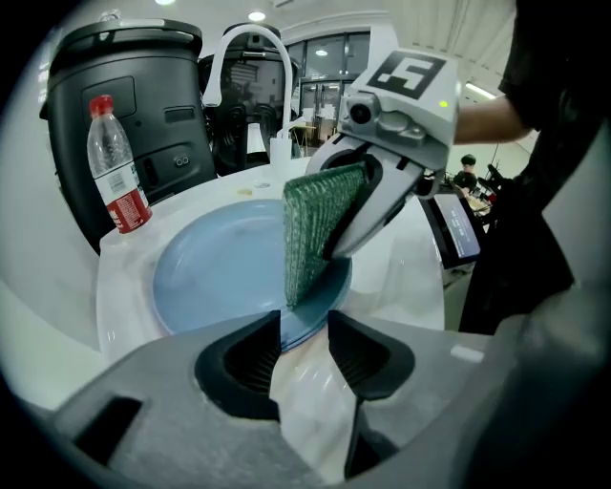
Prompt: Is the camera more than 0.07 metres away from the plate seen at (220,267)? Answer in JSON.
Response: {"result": true}

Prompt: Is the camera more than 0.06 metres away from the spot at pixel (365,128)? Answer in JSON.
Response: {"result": true}

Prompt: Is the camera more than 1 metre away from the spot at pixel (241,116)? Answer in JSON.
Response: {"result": false}

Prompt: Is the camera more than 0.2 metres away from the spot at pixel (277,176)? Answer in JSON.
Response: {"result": true}

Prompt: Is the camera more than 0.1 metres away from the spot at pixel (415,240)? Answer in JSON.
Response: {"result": true}

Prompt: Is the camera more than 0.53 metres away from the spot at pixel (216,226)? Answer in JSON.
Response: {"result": false}

